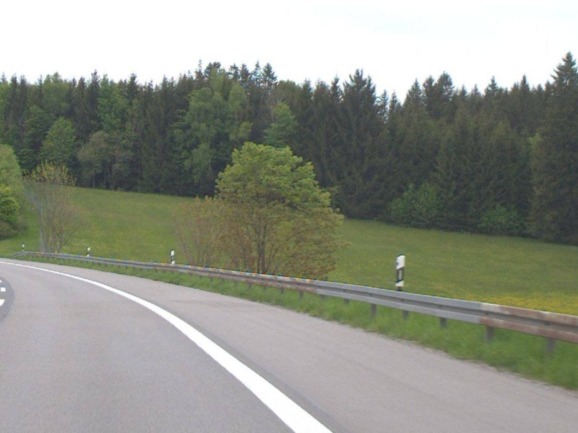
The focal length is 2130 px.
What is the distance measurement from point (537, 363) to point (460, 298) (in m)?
6.91

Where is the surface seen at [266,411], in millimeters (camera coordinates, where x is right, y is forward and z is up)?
(-209, 19526, -1774)

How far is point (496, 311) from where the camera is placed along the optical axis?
3078cm

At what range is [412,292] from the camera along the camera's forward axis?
3874 centimetres

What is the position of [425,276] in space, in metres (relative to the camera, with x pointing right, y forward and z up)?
(2.42, 38.25, -1.07)

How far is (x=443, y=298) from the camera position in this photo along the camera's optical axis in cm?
3544

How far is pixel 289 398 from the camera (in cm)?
2090

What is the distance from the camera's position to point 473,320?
3476 cm

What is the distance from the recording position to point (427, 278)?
126ft

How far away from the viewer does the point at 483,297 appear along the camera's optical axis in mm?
31508

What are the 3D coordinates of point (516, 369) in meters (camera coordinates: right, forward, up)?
(2.75, 26.11, -1.86)

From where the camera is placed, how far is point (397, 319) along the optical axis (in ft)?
127

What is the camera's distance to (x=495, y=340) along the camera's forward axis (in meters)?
29.9
